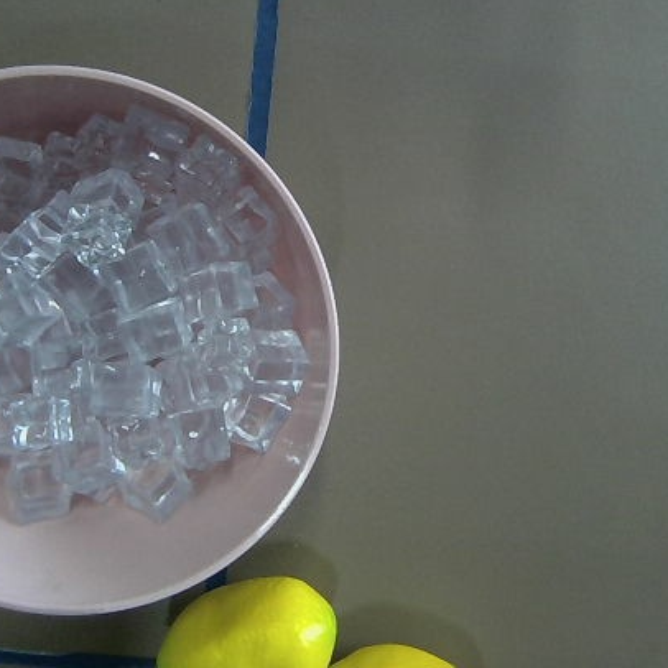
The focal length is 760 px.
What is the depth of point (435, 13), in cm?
35.6
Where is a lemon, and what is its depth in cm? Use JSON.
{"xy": [262, 622], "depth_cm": 34.6}
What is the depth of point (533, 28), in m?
0.358
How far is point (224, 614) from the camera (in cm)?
35.2
